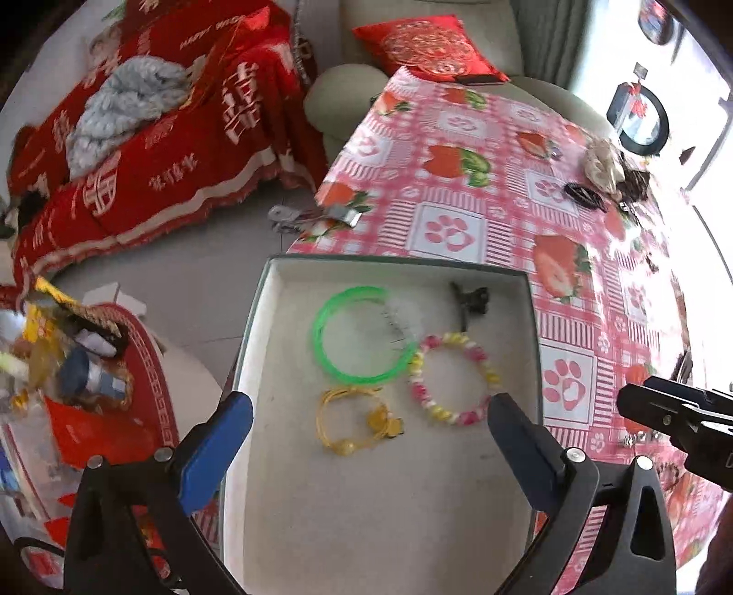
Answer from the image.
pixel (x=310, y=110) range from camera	547 millimetres
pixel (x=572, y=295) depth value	227 millimetres
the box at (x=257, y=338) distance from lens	203 millimetres
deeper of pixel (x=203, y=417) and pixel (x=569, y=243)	pixel (x=203, y=417)
